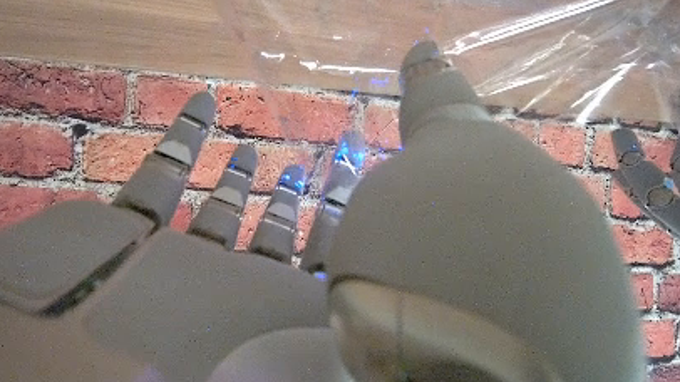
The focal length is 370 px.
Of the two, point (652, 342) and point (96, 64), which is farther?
point (652, 342)

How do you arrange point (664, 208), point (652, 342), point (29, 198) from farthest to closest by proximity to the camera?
point (652, 342) > point (29, 198) > point (664, 208)

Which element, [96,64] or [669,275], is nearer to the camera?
[96,64]

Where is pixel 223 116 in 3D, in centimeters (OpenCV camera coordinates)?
(-15.1, -8.9, 45.9)

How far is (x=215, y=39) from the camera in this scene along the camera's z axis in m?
0.33

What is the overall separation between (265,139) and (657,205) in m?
0.37

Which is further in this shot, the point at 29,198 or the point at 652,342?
the point at 652,342

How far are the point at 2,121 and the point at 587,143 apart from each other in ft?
2.67

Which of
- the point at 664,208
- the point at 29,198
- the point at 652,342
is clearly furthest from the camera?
the point at 652,342

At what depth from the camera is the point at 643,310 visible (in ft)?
2.22

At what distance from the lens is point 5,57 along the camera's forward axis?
390 mm

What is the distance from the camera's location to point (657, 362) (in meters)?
0.69

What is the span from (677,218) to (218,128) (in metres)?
0.42

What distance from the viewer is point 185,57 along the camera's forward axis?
0.38 metres

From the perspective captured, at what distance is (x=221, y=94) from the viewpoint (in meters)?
0.46

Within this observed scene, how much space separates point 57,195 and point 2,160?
0.231 feet

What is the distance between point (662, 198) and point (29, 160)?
1.918 feet

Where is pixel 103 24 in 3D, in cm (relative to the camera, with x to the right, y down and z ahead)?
(-20.7, -13.4, 29.5)

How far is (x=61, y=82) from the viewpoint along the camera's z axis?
408mm

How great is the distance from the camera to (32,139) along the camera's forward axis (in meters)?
0.40

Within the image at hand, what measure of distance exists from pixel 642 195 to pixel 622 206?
0.47 m

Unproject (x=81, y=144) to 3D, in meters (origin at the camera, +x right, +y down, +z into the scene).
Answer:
(-0.314, -0.051, 0.416)

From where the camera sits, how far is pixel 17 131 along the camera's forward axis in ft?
1.29
